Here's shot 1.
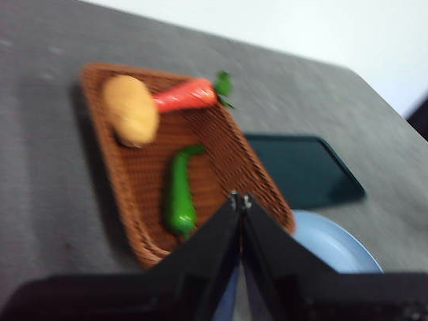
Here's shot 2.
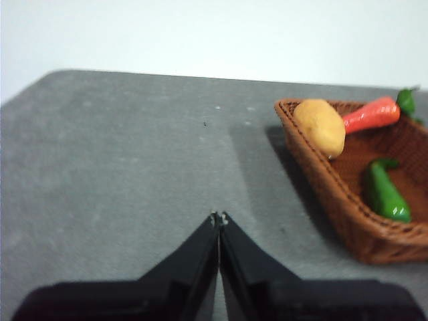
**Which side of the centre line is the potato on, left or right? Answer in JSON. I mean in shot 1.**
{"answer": "left"}

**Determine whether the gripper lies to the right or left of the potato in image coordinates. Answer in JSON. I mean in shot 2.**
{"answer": "left"}

